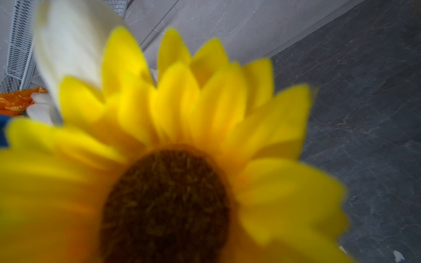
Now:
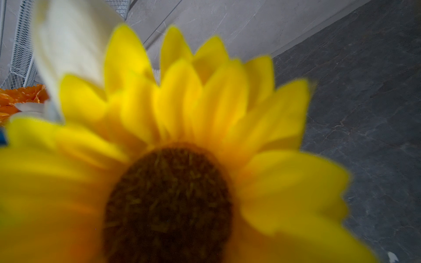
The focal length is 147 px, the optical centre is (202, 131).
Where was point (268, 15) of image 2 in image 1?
[268, 12]
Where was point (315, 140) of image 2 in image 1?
[318, 139]
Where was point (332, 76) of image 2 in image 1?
[333, 73]
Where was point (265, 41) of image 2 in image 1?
[265, 39]
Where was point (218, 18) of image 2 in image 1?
[217, 16]
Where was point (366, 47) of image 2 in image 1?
[368, 44]
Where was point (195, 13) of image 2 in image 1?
[194, 11]
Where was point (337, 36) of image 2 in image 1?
[338, 33]
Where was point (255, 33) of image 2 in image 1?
[255, 31]
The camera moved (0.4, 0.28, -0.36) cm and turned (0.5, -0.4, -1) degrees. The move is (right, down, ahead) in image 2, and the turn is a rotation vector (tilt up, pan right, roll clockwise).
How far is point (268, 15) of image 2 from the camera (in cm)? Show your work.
In image 1: (268, 12)
Lens distortion: small, but non-square pixels can throw off triangulation
Depth by eye ~ 34.1 cm
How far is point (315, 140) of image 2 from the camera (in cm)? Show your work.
In image 1: (318, 139)
Lens distortion: small
Corrected for the turn = (318, 139) rotated by (-0.5, 0.4, 1) degrees = (320, 142)
Disparity in x = 320 - 315 = 5 px, too small to triangulate
Depth by eye ~ 25.8 cm
